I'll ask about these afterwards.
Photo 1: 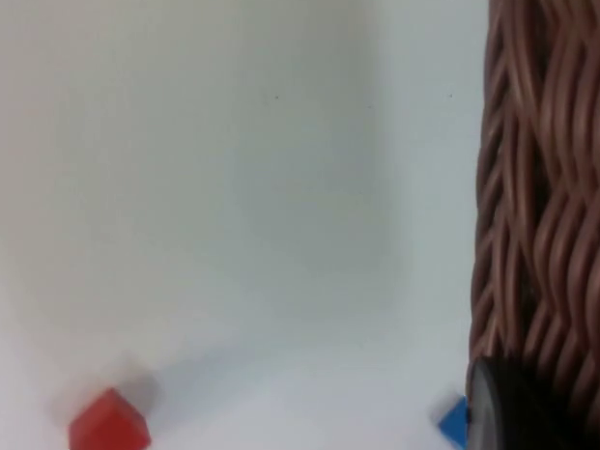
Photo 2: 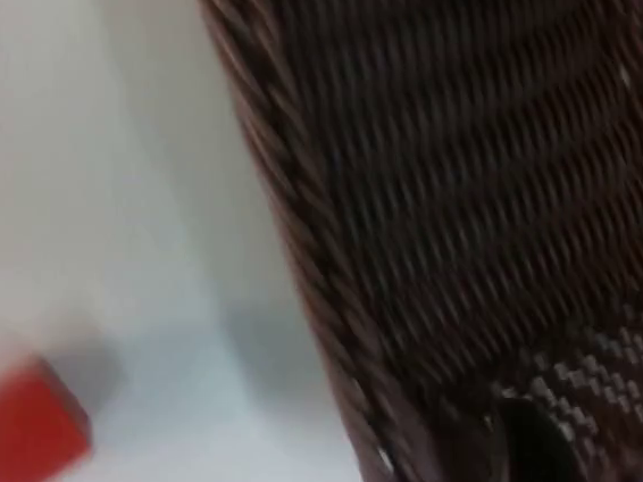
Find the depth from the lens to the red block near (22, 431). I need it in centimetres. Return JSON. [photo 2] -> {"result_cm": 18.7}
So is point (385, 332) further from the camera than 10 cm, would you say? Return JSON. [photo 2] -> {"result": true}
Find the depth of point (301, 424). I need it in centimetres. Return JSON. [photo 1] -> {"result_cm": 36.1}
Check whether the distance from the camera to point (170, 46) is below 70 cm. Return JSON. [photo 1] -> {"result": true}
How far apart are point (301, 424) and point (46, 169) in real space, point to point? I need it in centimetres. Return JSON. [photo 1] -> {"result_cm": 20.6}
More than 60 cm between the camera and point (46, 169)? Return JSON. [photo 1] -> {"result": false}
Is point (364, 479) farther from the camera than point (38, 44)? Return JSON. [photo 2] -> {"result": false}
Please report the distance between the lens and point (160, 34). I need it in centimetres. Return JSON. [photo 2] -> {"result_cm": 22.6}
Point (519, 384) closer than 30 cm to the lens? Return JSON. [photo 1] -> {"result": true}
